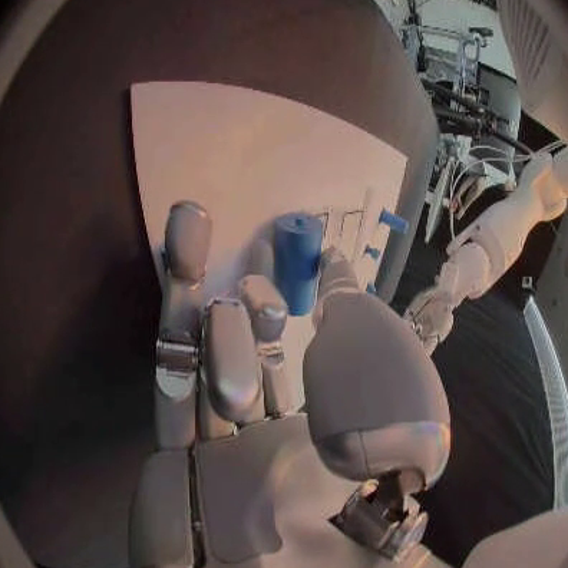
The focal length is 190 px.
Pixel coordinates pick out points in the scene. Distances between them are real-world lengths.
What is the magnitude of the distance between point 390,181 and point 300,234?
23.4cm

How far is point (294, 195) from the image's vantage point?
0.460 ft

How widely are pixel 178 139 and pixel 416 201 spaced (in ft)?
1.98

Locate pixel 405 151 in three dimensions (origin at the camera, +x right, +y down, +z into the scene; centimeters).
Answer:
(20.8, -19.2, 27.2)

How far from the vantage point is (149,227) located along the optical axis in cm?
8.1

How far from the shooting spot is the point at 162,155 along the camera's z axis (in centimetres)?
7.4

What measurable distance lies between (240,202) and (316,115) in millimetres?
80

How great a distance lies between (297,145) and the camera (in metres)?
0.12

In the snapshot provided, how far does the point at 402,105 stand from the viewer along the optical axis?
0.691 feet

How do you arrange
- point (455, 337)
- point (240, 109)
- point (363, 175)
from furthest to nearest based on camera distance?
point (455, 337) > point (363, 175) > point (240, 109)

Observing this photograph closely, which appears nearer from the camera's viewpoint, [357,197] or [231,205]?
[231,205]

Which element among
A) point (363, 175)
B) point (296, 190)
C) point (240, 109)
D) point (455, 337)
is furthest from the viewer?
point (455, 337)

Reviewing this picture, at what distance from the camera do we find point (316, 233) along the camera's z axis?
12.5cm

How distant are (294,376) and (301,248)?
18.2cm

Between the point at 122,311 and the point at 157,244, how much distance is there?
0.119ft

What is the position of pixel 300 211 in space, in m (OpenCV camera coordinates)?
(0.013, -0.046, 0.150)

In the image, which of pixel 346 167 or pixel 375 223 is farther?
pixel 375 223

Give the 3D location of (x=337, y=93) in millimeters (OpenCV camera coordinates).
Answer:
(42, -127, 129)

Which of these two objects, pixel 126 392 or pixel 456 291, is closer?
pixel 126 392

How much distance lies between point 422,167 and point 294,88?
19.22 inches

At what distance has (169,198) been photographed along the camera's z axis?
0.273 feet

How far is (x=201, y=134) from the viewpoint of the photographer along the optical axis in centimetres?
8.2

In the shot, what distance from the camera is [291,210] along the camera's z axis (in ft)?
0.47
